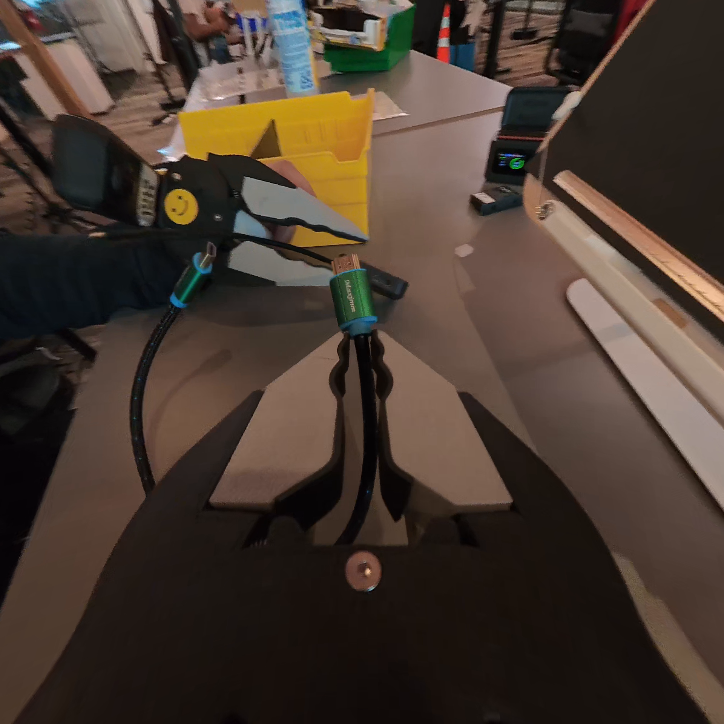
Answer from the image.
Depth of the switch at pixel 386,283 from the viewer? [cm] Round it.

The camera is 28 cm from the switch at pixel 386,283.

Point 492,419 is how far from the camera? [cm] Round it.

9 cm from the camera.

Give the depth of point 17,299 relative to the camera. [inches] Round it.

That's 12 in.

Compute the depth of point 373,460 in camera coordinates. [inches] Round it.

Close to 5 in.

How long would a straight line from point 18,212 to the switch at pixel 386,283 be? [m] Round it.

About 3.64 m.

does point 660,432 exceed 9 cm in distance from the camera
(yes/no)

yes

